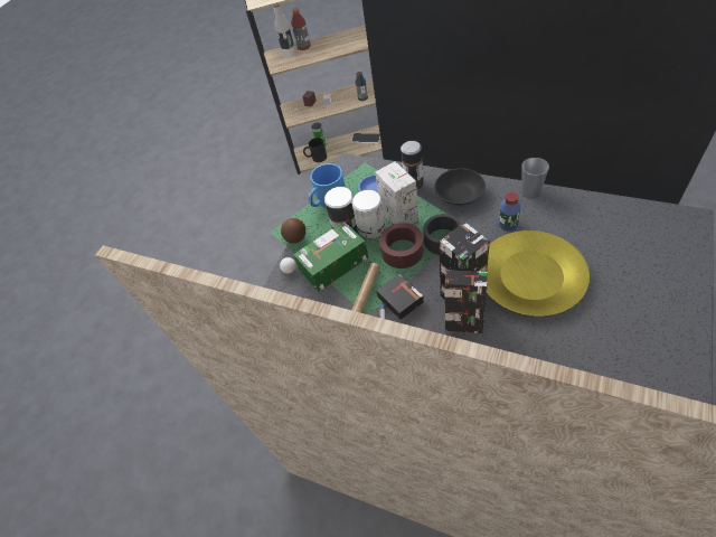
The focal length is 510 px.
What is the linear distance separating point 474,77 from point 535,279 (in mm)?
708

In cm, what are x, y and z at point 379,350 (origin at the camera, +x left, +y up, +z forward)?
(-2.9, -11.0, 68.4)

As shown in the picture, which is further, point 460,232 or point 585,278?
point 585,278

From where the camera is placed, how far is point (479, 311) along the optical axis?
1.05m

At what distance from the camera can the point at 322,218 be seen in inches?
54.99

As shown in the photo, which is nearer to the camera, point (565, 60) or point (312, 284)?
point (312, 284)

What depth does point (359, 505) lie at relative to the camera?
164.1 cm

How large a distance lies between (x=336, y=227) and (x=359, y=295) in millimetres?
194

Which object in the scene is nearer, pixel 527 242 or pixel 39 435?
pixel 527 242

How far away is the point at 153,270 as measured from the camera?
29.88 inches

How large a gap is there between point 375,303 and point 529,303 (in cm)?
34.8

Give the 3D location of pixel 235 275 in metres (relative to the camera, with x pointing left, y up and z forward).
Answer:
(0.548, -0.033, 2.289)

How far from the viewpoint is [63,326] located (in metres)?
2.26

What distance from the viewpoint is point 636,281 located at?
45.03 inches

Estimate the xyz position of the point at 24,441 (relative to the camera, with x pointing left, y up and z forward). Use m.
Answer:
(1.271, -0.658, 1.947)

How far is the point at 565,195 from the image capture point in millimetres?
1324

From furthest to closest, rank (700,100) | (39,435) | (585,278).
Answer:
(39,435) > (700,100) > (585,278)

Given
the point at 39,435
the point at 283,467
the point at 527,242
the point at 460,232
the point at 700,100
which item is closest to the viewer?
the point at 460,232

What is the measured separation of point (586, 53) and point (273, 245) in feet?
4.89

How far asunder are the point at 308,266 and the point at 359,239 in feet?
0.46

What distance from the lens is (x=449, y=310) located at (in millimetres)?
1067

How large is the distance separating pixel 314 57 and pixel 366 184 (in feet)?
3.46

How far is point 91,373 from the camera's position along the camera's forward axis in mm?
2089
